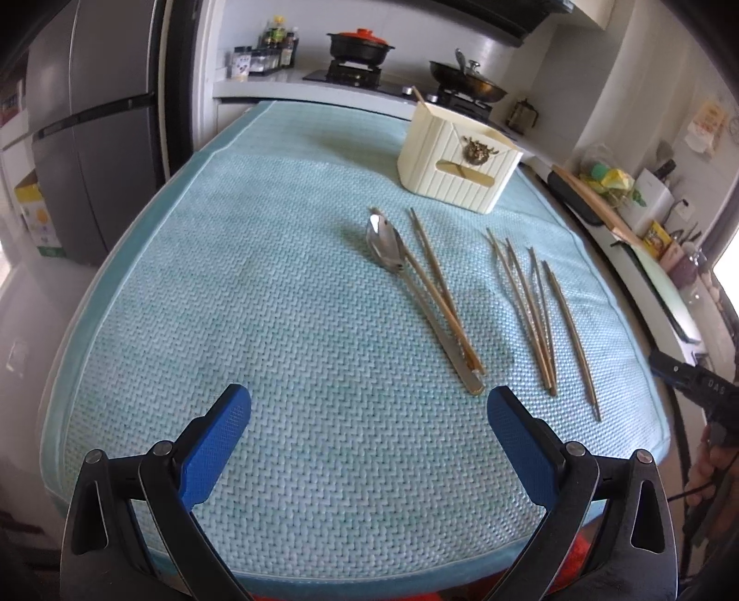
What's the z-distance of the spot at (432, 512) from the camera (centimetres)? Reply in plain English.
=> The spot at (432, 512) lies at roughly 14.7 cm from the camera.
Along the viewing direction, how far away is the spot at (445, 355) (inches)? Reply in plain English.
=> From where the picture was taken, the spot at (445, 355) is about 9.2 in away.
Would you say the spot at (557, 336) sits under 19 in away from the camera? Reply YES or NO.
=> YES.
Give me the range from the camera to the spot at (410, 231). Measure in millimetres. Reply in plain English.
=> Measured from the camera, the spot at (410, 231) is 337 mm away.
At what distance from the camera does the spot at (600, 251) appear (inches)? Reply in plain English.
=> The spot at (600, 251) has a depth from the camera of 20.6 in.
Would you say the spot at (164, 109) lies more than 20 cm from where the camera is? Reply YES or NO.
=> YES.
